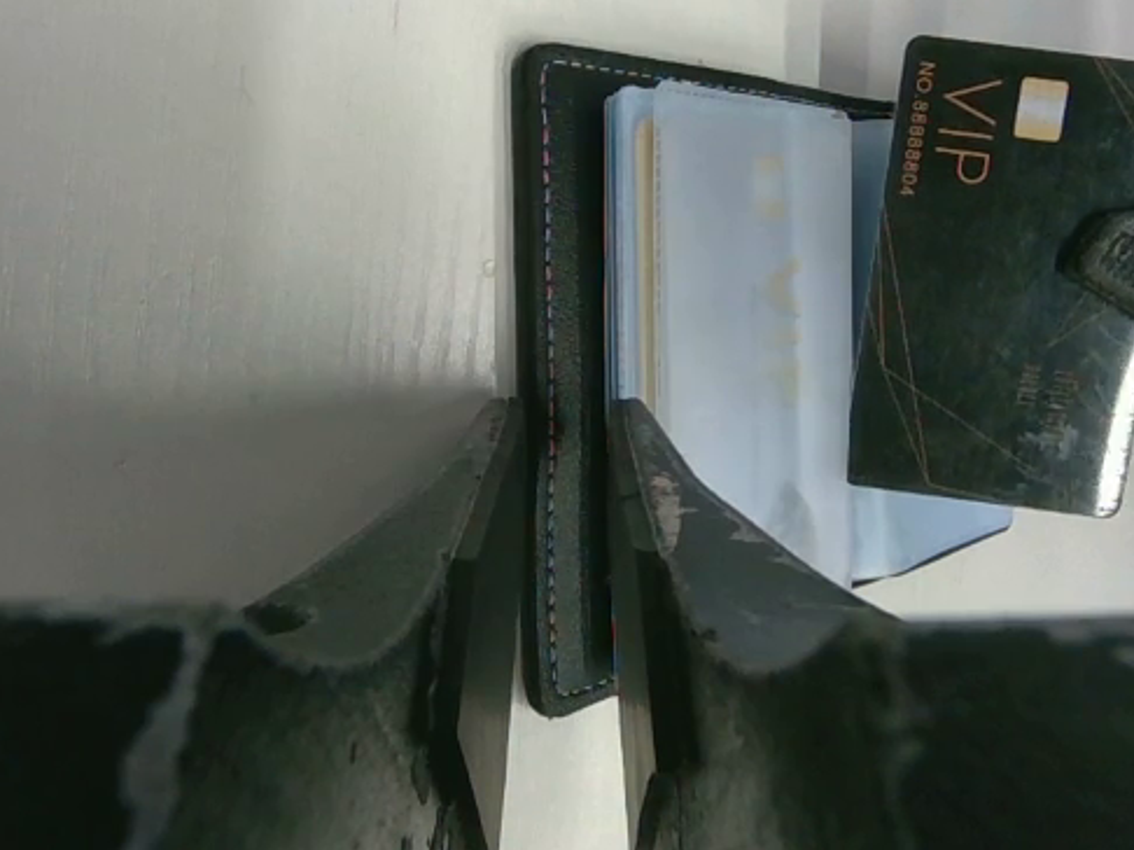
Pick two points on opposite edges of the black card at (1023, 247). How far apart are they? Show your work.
Actual size ≈ 8.4 cm
Edge pixels: (984, 499), (1055, 51)
Size in pixels = sqrt((1055 - 984)^2 + (499 - 51)^2) = 454 px
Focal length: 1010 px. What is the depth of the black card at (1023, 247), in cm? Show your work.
Depth = focal length * actual size / size in pixels = 1010 * 8.4 / 454 = 18.7 cm
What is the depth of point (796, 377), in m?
0.185
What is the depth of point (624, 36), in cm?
16.9
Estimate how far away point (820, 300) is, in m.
0.188
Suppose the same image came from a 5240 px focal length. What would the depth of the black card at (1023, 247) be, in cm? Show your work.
Depth = focal length * actual size / size in pixels = 5240 * 8.4 / 454 = 97.0 cm
